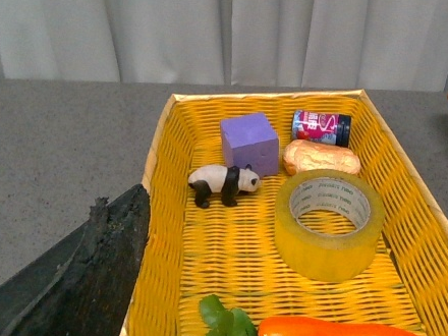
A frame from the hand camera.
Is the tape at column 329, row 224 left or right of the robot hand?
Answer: right
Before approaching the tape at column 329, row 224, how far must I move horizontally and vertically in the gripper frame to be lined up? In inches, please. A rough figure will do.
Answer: 2 to the right, 10 down
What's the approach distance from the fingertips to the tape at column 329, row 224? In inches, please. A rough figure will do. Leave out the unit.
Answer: 10
